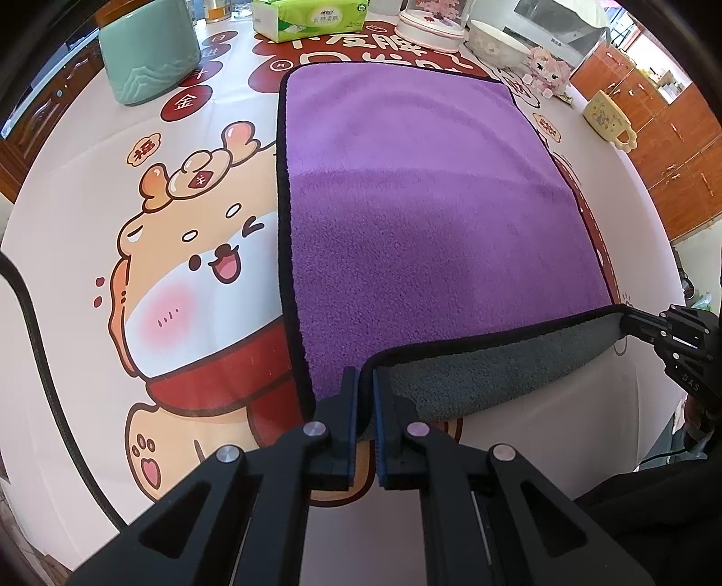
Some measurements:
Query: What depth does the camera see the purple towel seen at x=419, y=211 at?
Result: around 6.7 inches
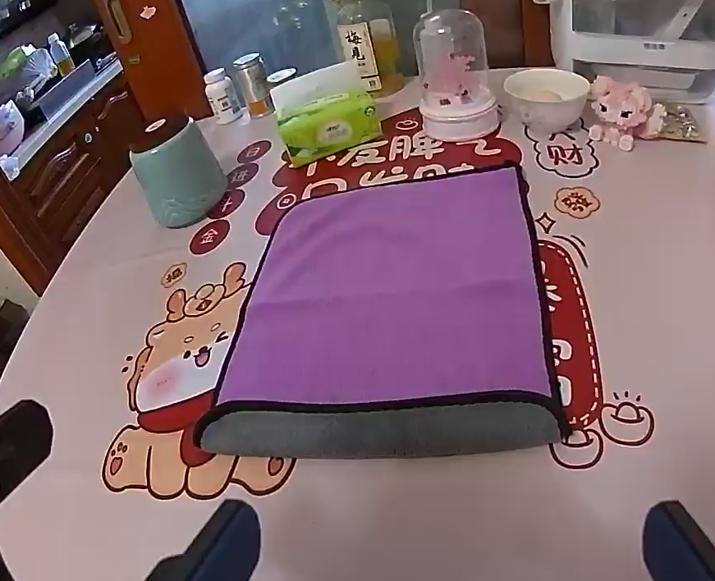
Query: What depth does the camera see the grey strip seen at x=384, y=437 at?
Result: around 14.0 inches
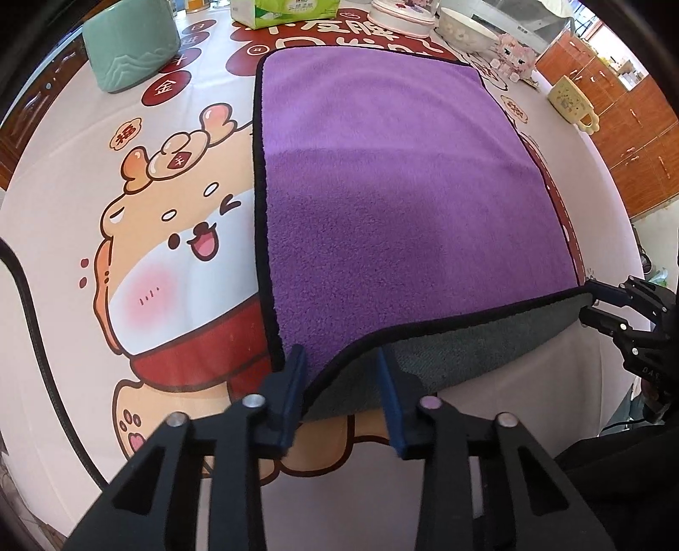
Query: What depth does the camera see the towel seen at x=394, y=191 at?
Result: around 6.3 inches
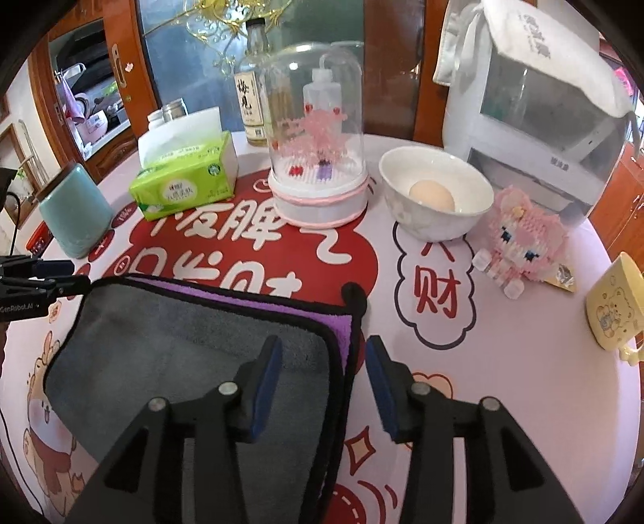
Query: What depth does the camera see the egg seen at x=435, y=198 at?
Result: around 7.8 inches
